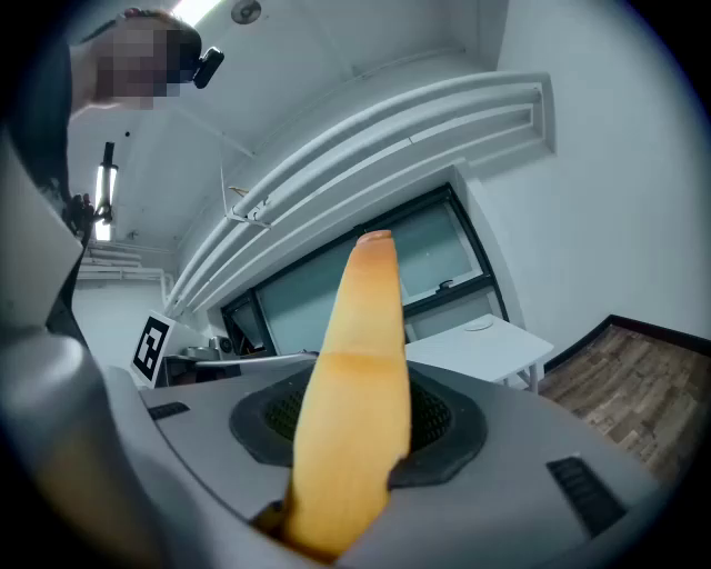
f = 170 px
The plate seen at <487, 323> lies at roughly 0.77 m from the camera.
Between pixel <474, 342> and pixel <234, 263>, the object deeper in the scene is pixel <234, 263>.
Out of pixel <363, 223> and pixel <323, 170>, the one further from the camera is pixel <363, 223>.
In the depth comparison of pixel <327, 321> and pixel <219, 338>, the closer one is pixel <219, 338>.
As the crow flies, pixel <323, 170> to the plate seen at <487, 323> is 1.34 m.
